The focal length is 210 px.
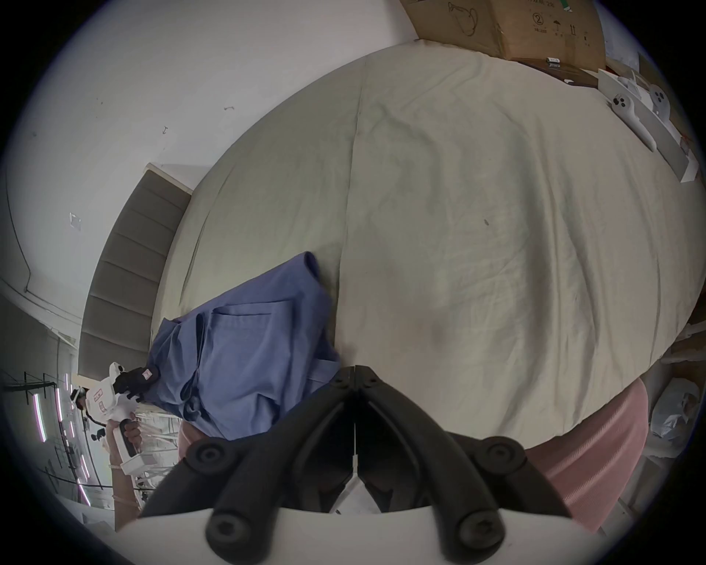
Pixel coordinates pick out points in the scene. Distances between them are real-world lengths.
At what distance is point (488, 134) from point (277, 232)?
30.3cm

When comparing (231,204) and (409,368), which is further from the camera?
(231,204)

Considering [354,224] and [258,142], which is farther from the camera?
[258,142]

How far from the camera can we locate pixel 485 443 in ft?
0.153

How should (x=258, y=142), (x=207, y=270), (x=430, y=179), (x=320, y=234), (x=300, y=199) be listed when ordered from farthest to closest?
(x=258, y=142)
(x=207, y=270)
(x=300, y=199)
(x=320, y=234)
(x=430, y=179)

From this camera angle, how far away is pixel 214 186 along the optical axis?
2.018 feet

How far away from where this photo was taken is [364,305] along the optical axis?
180mm

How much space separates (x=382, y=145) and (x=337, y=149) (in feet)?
0.260

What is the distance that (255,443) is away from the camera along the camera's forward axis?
4.7 cm

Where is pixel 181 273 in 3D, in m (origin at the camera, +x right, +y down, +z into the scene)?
(-0.504, -0.029, 0.481)

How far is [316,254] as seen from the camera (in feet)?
0.733

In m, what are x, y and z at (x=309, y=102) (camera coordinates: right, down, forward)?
(-0.132, -0.548, 0.470)

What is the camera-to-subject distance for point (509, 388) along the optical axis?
107 millimetres

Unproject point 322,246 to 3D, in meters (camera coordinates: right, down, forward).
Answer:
(-0.033, -0.040, 0.224)

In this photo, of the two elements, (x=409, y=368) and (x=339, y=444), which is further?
(x=409, y=368)

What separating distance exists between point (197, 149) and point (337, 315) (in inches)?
50.01

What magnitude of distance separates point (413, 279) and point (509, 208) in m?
0.110

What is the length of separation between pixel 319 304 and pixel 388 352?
76 millimetres

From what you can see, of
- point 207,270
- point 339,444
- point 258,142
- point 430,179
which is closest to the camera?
point 339,444

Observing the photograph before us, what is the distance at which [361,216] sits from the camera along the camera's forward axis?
8.32 inches

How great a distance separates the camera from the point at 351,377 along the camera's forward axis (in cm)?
9.1

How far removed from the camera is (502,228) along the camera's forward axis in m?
0.142
